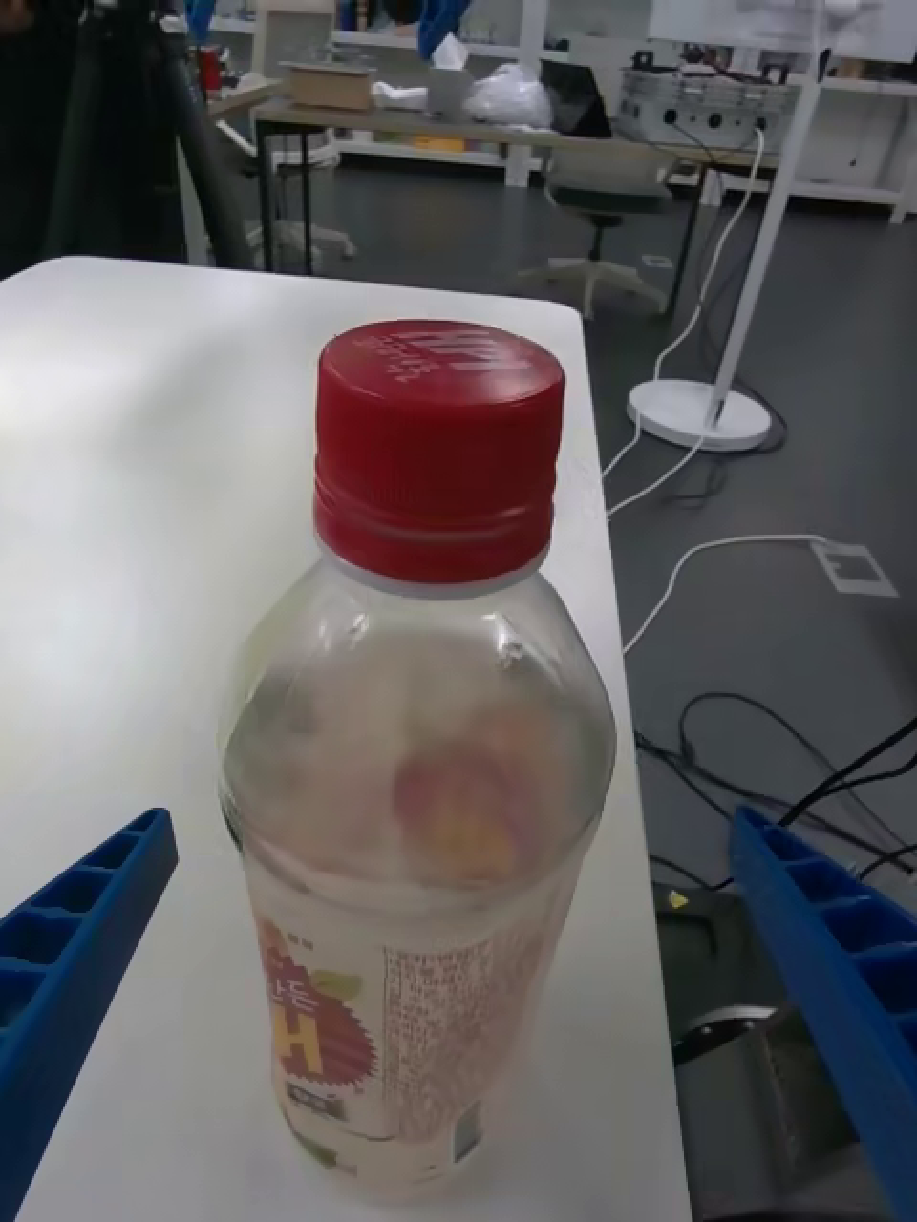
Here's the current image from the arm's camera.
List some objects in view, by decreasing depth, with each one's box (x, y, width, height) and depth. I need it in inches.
1. office chair: [216, 0, 141, 258], 113.4 in
2. office chair: [520, 141, 156, 178], 111.7 in
3. white stand with round base: [627, 378, 145, 75], 92.9 in
4. tissue box: [428, 67, 46, 53], 90.3 in
5. black laptop: [541, 59, 70, 80], 89.7 in
6. white plastic bag: [464, 63, 88, 65], 88.9 in
7. cardboard box: [283, 63, 90, 48], 88.5 in
8. wooden desk: [252, 101, 503, 214], 87.0 in
9. wooden desk: [206, 80, 79, 38], 86.6 in
10. black tripod: [42, 0, 212, 269], 46.7 in
11. plastic bottle with red cap: [222, 321, 393, 878], 4.0 in

